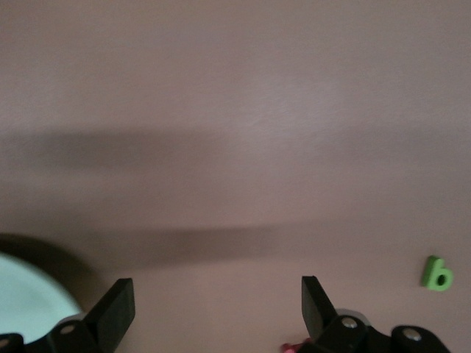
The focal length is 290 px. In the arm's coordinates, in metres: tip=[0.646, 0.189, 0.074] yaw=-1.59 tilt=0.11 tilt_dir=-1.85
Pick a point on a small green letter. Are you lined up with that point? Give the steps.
Small green letter: at (437, 279)
Spot straight below the gripper: (212, 233)
Gap right in the picture ≈ 0.223 m
Gap up in the picture ≈ -0.062 m
Picture right, in the arm's axes = (cos(yaw), sin(yaw)) = (cos(-1.59), sin(-1.59)) = (-0.019, -1.000)
Picture up, in the arm's axes = (-sin(yaw), cos(yaw)) = (1.000, -0.019)
Move = gap right * picture right + gap up * picture up = 0.223 * (-0.019, -1.000) + (-0.062) * (1.000, -0.019) = (-0.066, -0.222) m
Goal = tip + move = (0.646, 0.189) + (-0.066, -0.222) = (0.580, -0.033) m
Length of the move = sqrt((-0.066)^2 + (-0.222)^2) = 0.232 m
Lined up (within 0.02 m)? 0.232 >= 0.02, so no
